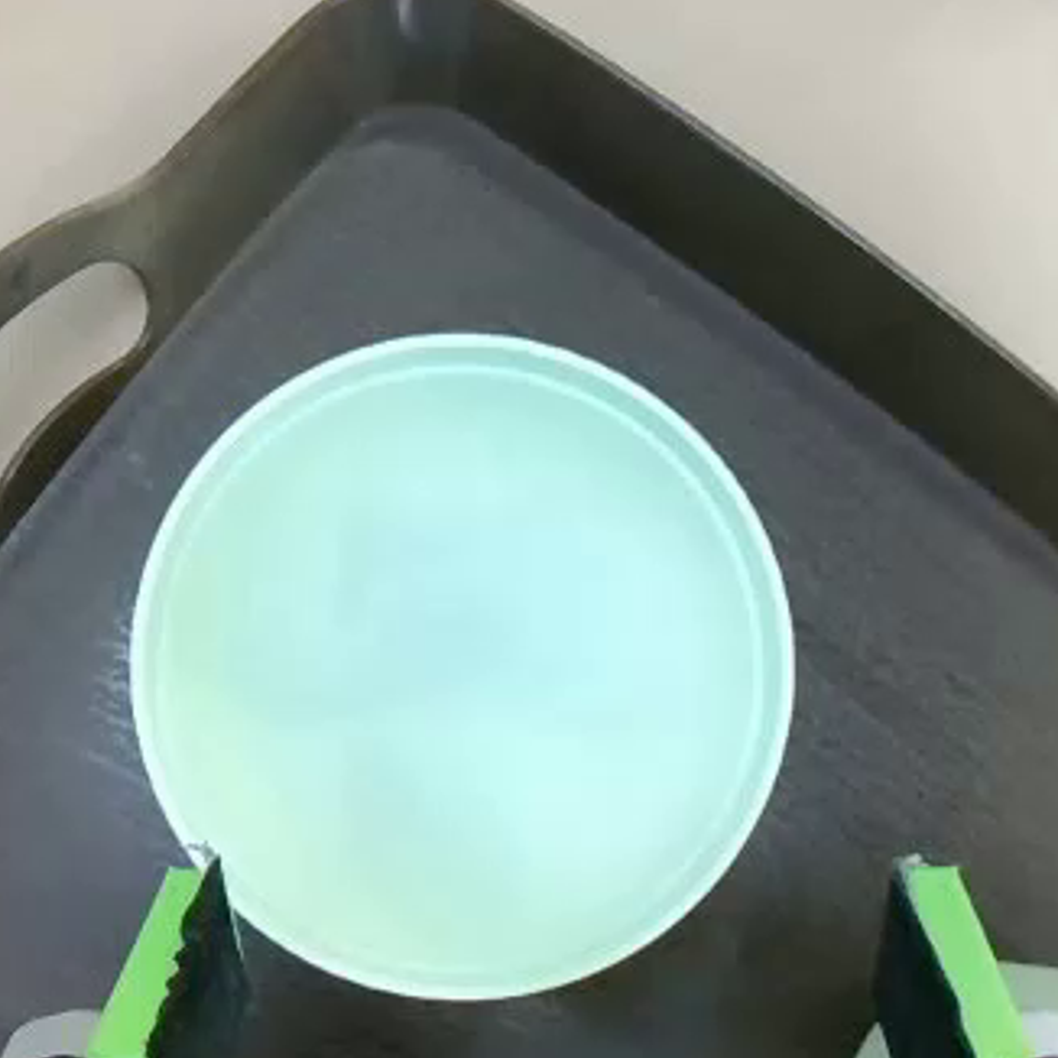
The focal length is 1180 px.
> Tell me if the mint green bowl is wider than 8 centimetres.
yep
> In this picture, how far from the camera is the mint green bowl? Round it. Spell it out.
twenty-two centimetres
